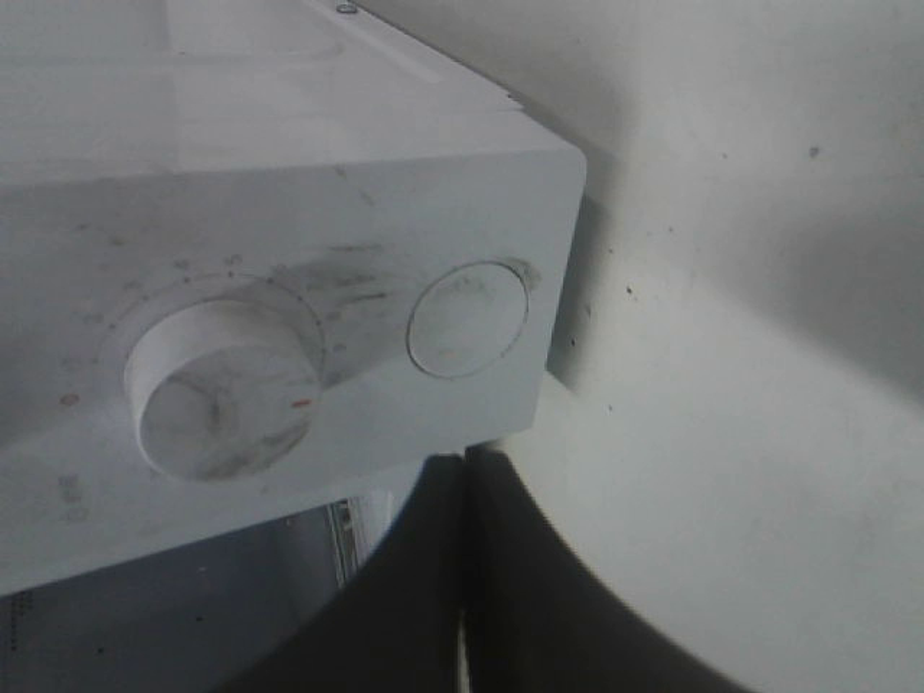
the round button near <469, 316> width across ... 1.4 inches
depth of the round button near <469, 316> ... 7.3 inches
